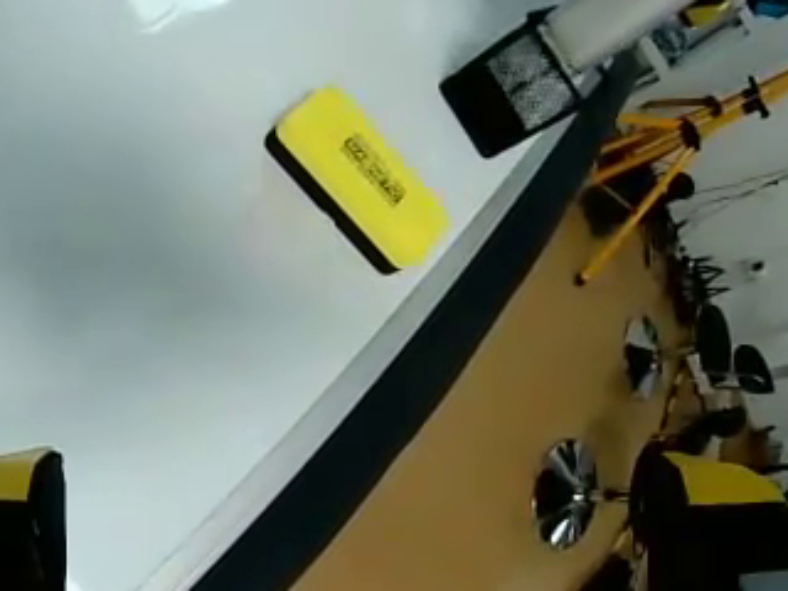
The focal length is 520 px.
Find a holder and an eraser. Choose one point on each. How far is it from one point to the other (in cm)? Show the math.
Holder: pixel (506, 89), depth ≈ 35.9 cm
Eraser: pixel (358, 180), depth ≈ 28.0 cm
Gap in the image plane ≈ 13.3 cm
Depth gap = 35.9 - 28.0 = 7.9 cm
Distance = sqrt(gap in the image plane^2 + depth gap^2) = sqrt(13.3^2 + 7.9^2) = 15.5 cm
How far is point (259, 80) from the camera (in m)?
0.30
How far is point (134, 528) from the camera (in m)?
0.19
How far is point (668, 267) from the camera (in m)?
2.36
